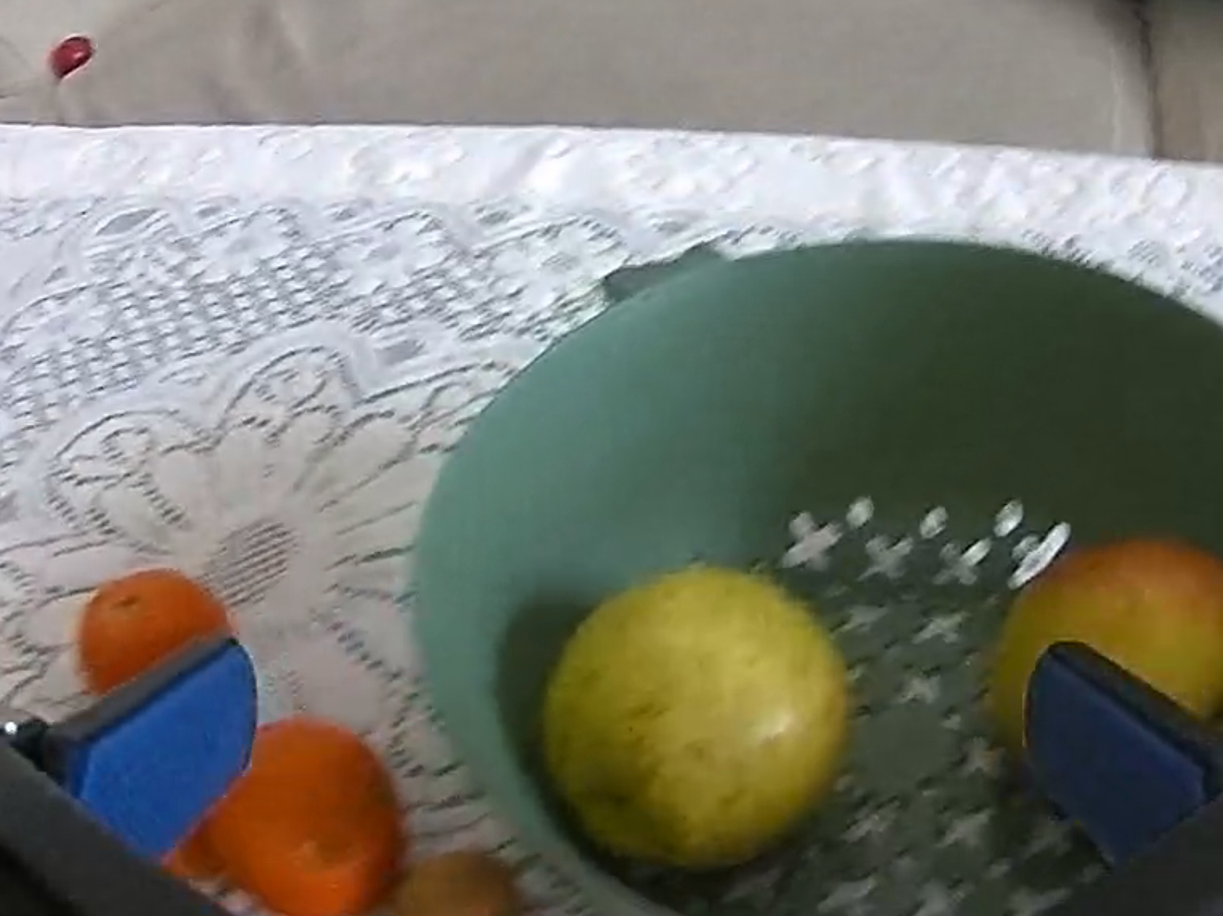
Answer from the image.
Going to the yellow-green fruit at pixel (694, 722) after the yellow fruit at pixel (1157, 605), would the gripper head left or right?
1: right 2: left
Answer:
2
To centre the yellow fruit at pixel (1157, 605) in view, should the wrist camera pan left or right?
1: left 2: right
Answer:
2
